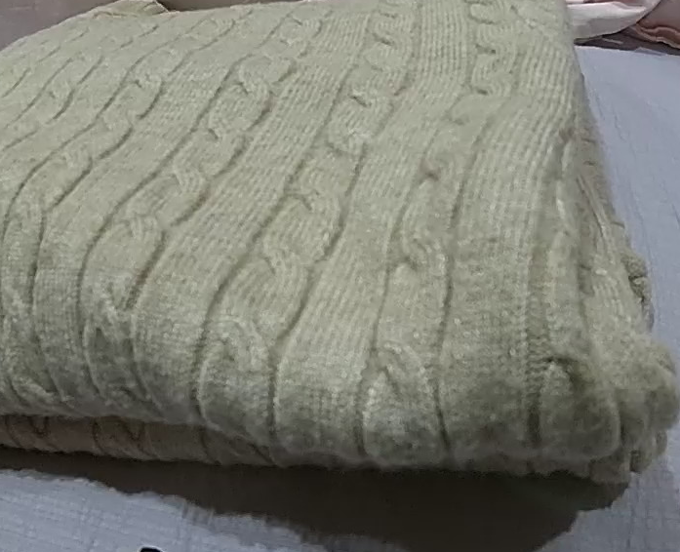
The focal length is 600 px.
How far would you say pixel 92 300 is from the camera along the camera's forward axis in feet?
0.39

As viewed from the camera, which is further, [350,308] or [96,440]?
[96,440]

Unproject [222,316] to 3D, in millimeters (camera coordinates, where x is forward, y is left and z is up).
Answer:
(111, 22, -7)

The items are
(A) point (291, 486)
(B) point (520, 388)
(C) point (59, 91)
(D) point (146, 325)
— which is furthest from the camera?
(C) point (59, 91)

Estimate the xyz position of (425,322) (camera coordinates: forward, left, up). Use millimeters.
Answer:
(101, -14, -8)

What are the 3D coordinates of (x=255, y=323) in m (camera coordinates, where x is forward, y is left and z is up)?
(0.109, 0.016, -0.008)

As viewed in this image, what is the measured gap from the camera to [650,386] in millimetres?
91

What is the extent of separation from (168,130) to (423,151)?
0.229 feet

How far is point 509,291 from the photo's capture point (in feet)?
0.31

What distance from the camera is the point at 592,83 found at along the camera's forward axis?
0.26 m

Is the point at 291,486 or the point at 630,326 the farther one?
the point at 291,486

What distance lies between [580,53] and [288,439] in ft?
0.86

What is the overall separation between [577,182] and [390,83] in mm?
59

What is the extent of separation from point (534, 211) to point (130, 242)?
8.2 centimetres

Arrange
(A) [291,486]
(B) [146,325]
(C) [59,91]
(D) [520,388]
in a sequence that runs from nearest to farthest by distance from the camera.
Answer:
(D) [520,388]
(B) [146,325]
(A) [291,486]
(C) [59,91]

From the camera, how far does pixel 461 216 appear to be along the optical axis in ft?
0.36

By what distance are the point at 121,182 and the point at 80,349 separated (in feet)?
0.14

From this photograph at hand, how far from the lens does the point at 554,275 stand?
3.78 inches

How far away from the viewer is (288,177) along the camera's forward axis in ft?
0.44

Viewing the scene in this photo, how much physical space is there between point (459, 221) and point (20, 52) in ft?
0.66

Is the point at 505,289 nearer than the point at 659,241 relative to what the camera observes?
Yes

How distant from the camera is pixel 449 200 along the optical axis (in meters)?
0.12

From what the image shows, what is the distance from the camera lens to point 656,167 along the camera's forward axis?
0.682 ft
